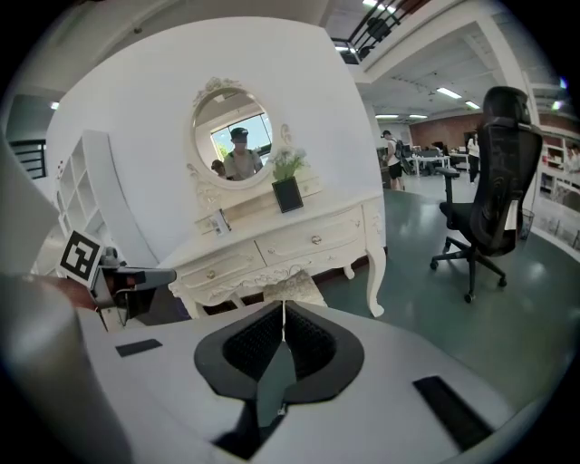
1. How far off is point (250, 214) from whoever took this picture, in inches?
Depth: 28.0 in.
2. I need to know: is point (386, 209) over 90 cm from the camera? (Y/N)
Y
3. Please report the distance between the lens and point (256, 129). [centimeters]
The depth is 65.4 cm.
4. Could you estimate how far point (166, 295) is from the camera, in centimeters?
About 49.6 cm from the camera.
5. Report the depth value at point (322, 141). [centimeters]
About 70.4 cm from the camera.
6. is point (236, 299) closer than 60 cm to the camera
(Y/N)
N
